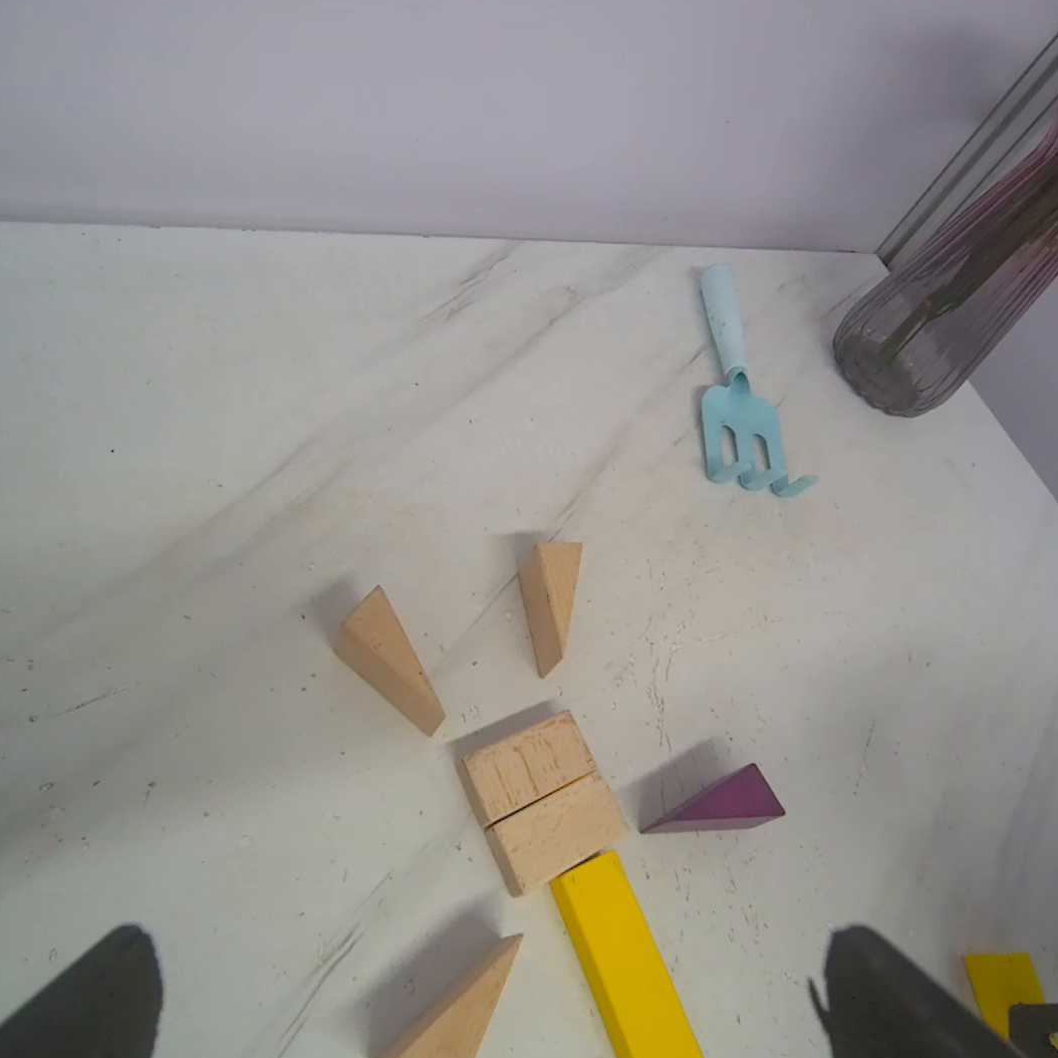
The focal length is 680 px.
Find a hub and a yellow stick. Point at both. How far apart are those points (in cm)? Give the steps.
Hub: at (543, 812), depth ≈ 30.0 cm
Yellow stick: at (631, 989), depth ≈ 28.0 cm
Offset across the image ≈ 7.2 cm
Depth offset = 30.0 − 28.0 = 2.0 cm
Total distance = √(offset across the image² + depth offset²) = √(7.2² + 2.0²) = 7.5 cm
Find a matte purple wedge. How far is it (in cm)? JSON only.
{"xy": [716, 801], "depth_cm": 31.6}
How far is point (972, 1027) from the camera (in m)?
0.073
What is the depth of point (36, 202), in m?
0.398
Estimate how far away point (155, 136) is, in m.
0.395
